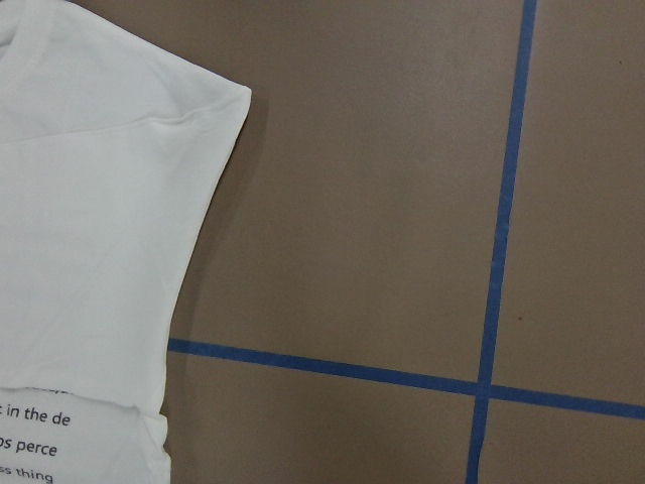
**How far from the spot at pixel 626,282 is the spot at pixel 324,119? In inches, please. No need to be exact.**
10

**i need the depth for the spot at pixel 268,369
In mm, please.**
353

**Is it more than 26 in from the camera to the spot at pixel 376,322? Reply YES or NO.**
NO

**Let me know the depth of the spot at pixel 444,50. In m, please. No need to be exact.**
0.37

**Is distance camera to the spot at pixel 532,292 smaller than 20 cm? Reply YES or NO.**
NO

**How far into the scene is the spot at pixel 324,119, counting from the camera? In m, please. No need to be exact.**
0.37

